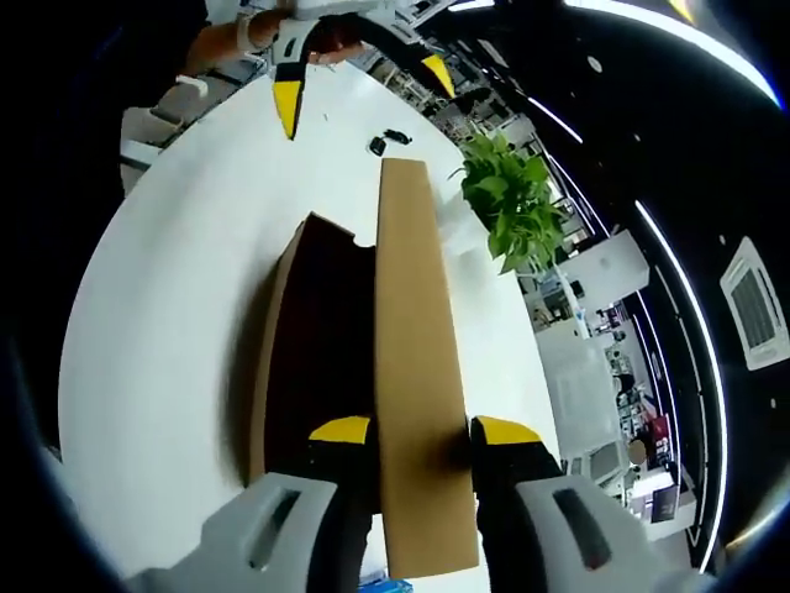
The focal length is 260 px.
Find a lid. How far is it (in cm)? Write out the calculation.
Location: (414, 383)
Endpoints: (374, 370), (459, 362)
Span in the image = √((459 − 374)² + (370 − 362)²) = 85 px
Actual span ≈ 3.9 cm
Distance from the camera = focal length × actual span ÷ span in the image = 260 × 3.9 ÷ 85 = 11.9 cm
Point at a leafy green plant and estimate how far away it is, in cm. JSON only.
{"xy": [512, 204], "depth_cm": 52.4}
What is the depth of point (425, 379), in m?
0.111
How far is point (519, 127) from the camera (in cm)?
450.7
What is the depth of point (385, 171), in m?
0.207
